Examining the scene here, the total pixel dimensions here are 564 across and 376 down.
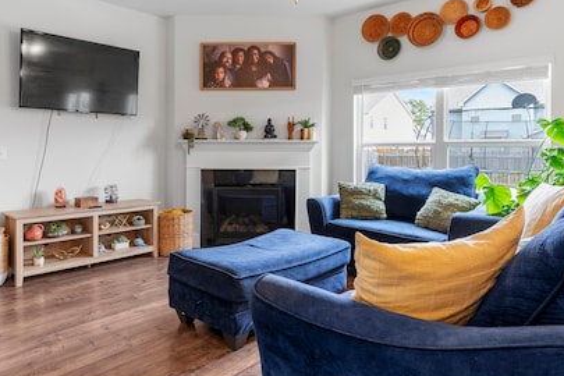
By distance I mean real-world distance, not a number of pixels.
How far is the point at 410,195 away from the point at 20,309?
3.21 m

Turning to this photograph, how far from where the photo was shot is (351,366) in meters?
1.17

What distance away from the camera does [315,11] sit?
4.39 metres

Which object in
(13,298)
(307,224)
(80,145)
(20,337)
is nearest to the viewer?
(20,337)

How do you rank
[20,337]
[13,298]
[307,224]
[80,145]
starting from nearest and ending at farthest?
[20,337], [13,298], [80,145], [307,224]

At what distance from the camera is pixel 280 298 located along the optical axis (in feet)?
4.27

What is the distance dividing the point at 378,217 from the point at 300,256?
4.69ft

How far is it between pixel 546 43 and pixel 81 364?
408cm

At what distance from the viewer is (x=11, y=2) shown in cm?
312

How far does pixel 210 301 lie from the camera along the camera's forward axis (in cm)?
237

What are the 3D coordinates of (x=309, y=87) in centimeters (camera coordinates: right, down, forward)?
(29, -112, 456)

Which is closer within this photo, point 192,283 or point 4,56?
point 192,283

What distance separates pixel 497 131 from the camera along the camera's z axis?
402cm

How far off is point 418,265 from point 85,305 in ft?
8.00

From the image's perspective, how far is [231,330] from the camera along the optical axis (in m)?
2.29

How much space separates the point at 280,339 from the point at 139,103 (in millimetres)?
3555

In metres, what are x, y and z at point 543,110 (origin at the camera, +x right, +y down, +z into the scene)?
(2.17, -0.67, 3.80)

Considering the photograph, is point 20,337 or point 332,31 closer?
point 20,337

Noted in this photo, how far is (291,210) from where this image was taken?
4.58 metres

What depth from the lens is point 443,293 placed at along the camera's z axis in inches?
45.3

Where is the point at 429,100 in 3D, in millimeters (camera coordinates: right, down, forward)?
(1450, -891, 4341)

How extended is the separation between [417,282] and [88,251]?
325 cm

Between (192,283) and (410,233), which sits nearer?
(192,283)
